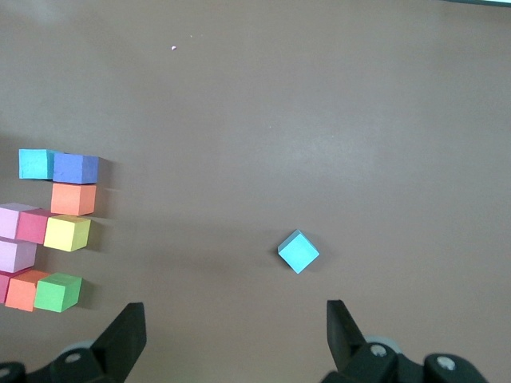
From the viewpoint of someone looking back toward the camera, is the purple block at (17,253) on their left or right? Right
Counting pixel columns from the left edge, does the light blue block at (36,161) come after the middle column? No
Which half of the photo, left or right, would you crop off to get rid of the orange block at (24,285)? Left
